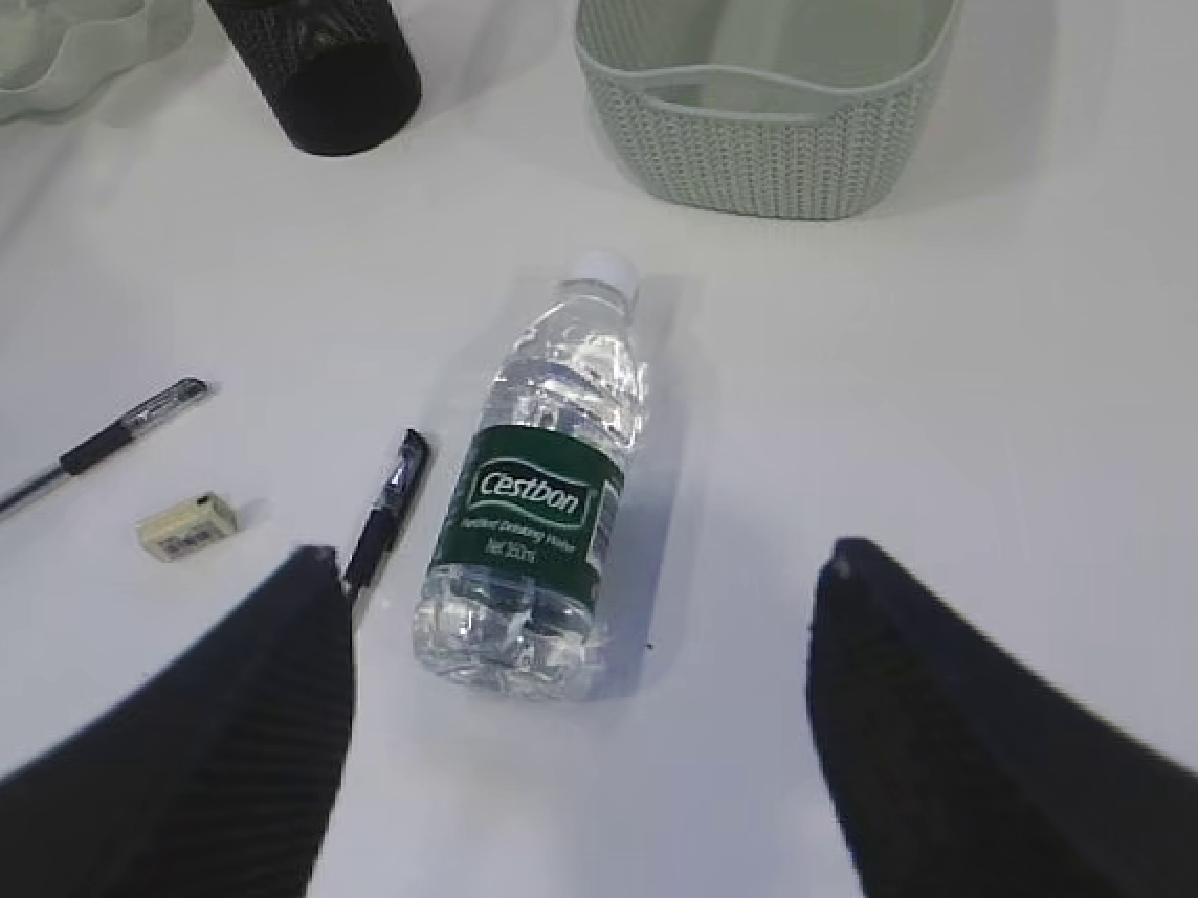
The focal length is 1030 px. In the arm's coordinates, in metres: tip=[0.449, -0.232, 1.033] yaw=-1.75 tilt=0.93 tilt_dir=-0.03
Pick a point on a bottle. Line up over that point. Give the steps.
Bottle: pixel (503, 620)
Spot straight below the gripper: (711, 789)
Error right in the image ≈ -0.061 m
Error up in the image ≈ 0.048 m
Image right, in the arm's axes = (cos(yaw), sin(yaw)) = (cos(-1.75), sin(-1.75)) = (-0.178, -0.984)
Image up, in the arm's axes = (-sin(yaw), cos(yaw)) = (0.984, -0.178)
Move = error right × image right + error up × image up = -0.061 × (-0.178, -0.984) + 0.048 × (0.984, -0.178) = (0.058, 0.051) m
New position = tip + move = (0.449, -0.232) + (0.058, 0.051) = (0.507, -0.181) m
Distance to move = √(0.058² + 0.051²) = 0.077 m
Already lined up (within 0.02 m)? 0.077 ≥ 0.02, so no
